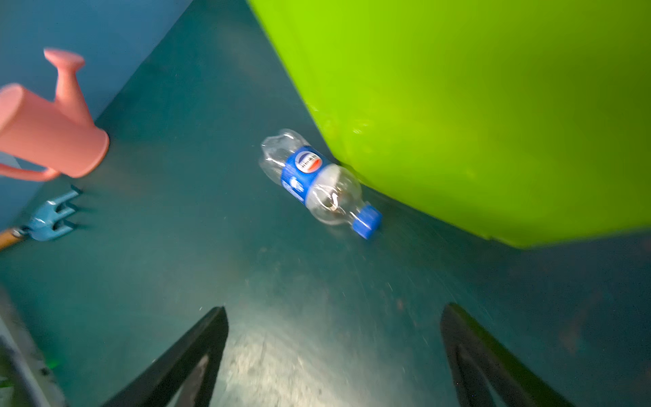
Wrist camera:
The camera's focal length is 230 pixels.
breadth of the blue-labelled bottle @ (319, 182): 5.2cm
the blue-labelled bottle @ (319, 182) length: 15.2cm
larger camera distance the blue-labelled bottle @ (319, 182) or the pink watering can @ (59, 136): the pink watering can
